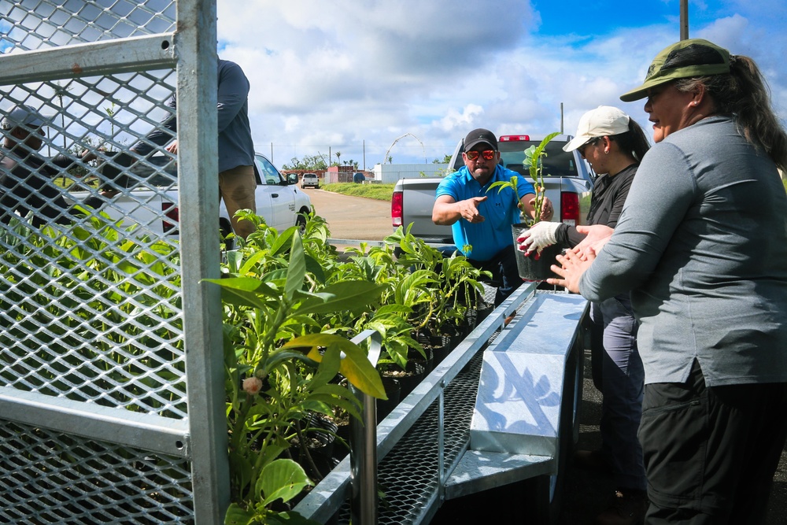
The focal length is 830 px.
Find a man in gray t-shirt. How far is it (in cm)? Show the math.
Pixel: (227, 142)
Edge pixels: (219, 59), (243, 237)
Size in pixels = √((243 − 219)² + (237 − 59)²) = 180 px
Physical size ≈ 82.7 cm
Distance from the camera = focal length × physical size / size in pixels = 830 × 82.7 / 180 = 381.3 cm
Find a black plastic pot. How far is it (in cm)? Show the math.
Pixel: (530, 260)
Edge pixels: (511, 226), (548, 278)
Size in pixels = √((548 − 511)² + (278 − 226)²) = 64 px
Physical size ≈ 23.0 cm
Distance from the camera = focal length × physical size / size in pixels = 830 × 23.0 / 64 = 298.3 cm
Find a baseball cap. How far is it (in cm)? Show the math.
Pixel: (682, 64)
Edge pixels: (620, 95), (725, 49)
Size in pixels = √((725 − 620)² + (95 − 49)²) = 115 px
Physical size ≈ 29.1 cm
Distance from the camera = focal length × physical size / size in pixels = 830 × 29.1 / 115 = 210.0 cm
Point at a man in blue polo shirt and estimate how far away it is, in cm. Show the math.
Pixel: (485, 211)
Edge pixels: (470, 132), (501, 301)
Size in pixels = √((501 − 470)² + (301 − 132)²) = 172 px
Physical size ≈ 76.6 cm
Distance from the camera = focal length × physical size / size in pixels = 830 × 76.6 / 172 = 369.6 cm
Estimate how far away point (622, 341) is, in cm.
292.4
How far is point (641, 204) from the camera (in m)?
2.071
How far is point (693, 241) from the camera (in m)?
2.076
